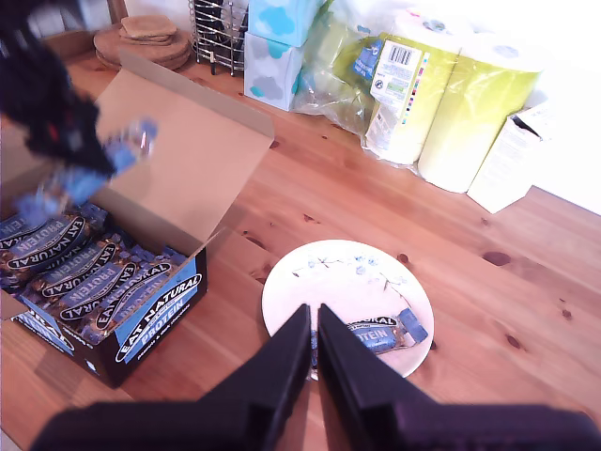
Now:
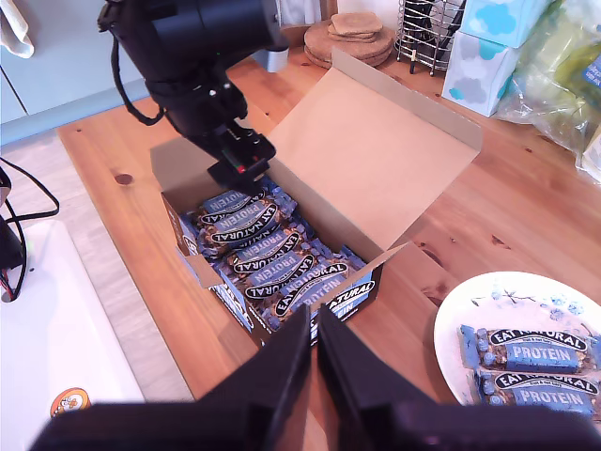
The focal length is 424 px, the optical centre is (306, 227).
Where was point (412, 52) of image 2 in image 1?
[210, 53]
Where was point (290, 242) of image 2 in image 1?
[106, 254]
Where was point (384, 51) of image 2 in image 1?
[182, 53]
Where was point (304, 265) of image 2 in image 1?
[126, 274]
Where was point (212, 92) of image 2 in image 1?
moved
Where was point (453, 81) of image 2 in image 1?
[251, 80]
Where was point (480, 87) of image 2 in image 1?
[276, 84]
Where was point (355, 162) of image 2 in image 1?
[161, 161]
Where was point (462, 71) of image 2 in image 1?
[258, 70]
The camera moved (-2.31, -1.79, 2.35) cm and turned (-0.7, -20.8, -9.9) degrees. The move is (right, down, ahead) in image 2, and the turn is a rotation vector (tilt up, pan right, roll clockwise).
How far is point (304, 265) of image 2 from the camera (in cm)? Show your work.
Same point in image 1: (126, 274)
Lens distortion: small
Corrected for the turn = (126, 274) rotated by (0.7, 20.8, 9.9) degrees = (285, 249)
Parallax in x = 285 - 304 = -19 px
Pixels from centre = 285 - 306 = -21 px
Depth = (focal length * move right - pixels from centre * move ahead) / parallax = (424 * (-2.31) - (-21) * 2.35) / (-19) = (-979.44 - (-49.35)) / (-19) = -930.09 / (-19) = 49.0 cm
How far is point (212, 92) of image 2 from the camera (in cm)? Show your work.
Same point in image 1: it moved, so can't triangulate
Estimated depth ~ 33.3 cm
